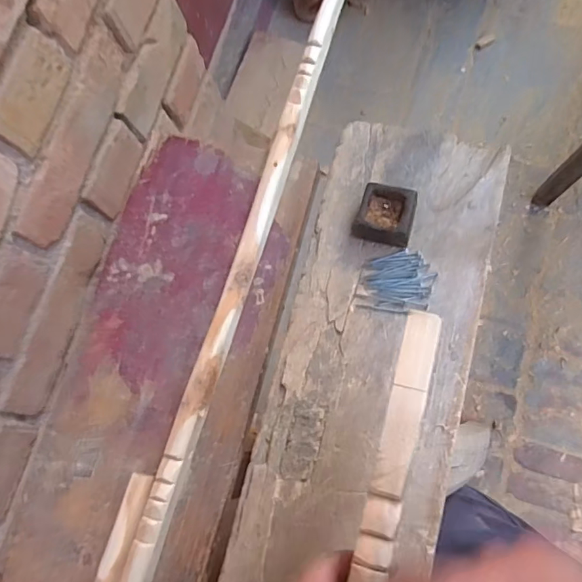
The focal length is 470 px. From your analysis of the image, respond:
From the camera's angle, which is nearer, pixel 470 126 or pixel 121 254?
pixel 121 254

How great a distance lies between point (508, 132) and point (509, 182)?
11.2 centimetres

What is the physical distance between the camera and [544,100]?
0.99 metres

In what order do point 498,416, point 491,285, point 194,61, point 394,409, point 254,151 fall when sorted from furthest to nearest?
point 491,285, point 498,416, point 194,61, point 254,151, point 394,409

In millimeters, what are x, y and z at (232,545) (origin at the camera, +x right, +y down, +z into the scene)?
(-45, 214, 378)

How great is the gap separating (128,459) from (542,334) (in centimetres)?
74.8

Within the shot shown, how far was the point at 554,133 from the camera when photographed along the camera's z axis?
97.9 centimetres

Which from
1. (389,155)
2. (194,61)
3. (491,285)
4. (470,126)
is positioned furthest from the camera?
(470,126)

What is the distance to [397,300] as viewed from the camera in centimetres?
41.2

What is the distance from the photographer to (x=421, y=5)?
116.0cm

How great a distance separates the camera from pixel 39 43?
0.50 metres

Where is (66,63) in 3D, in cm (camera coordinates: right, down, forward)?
(-21.1, -21.6, 53.0)

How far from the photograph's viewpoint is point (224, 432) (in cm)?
42.1

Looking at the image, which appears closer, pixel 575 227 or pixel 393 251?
pixel 393 251

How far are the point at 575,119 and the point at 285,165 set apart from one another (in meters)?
0.84

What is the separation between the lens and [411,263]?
418mm

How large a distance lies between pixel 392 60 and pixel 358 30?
11.7 centimetres

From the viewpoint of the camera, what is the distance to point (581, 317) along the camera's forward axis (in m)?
0.83

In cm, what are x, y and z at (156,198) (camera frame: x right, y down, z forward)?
(-12.8, -8.7, 51.4)

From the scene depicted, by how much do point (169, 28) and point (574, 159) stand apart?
2.131 ft

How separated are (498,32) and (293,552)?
1177 mm

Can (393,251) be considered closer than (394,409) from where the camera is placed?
No

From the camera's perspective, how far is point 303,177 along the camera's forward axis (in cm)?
48.9
